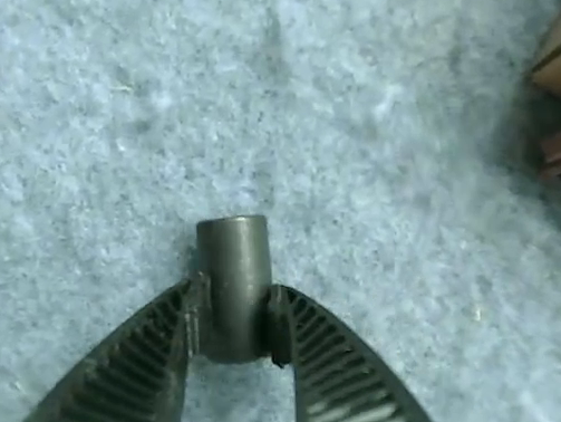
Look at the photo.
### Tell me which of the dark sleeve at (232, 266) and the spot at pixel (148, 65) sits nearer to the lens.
The dark sleeve at (232, 266)

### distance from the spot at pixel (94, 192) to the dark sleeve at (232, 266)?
About 4.7 centimeters

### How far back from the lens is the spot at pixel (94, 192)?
About 13.5 centimeters

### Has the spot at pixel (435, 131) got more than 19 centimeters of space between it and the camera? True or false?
False

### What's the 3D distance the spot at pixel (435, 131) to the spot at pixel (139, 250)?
About 8.6 centimeters

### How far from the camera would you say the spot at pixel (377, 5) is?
About 13.8 centimeters

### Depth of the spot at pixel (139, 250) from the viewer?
About 13.5 centimeters

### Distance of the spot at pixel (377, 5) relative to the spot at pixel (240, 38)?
About 3.9 centimeters

